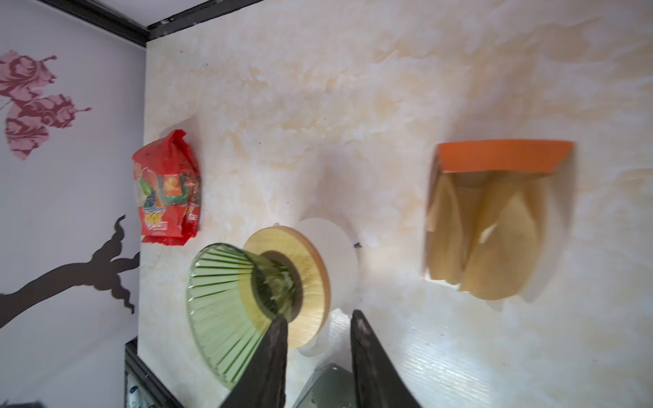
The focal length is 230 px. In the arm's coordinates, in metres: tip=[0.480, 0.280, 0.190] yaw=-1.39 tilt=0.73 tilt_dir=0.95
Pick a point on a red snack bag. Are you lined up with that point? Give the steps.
Red snack bag: at (166, 170)
Spot straight below the gripper: (400, 248)
Gap right in the picture ~ -0.361 m
Gap up in the picture ~ 0.096 m
Picture right, in the arm's axes = (cos(yaw), sin(yaw)) = (cos(-1.39), sin(-1.39)) = (0.180, -0.984)
Picture up, in the arm's axes = (-sin(yaw), cos(yaw)) = (0.984, 0.180)
Move = gap right * picture right + gap up * picture up = -0.361 * (0.180, -0.984) + 0.096 * (0.984, 0.180) = (0.029, 0.373) m
Goal = tip + move = (0.480, 0.280) + (0.029, 0.373) = (0.509, 0.653) m
Length of the move = sqrt(0.029**2 + 0.373**2) = 0.374 m
Lined up (within 0.02 m)? 0.374 >= 0.02, so no
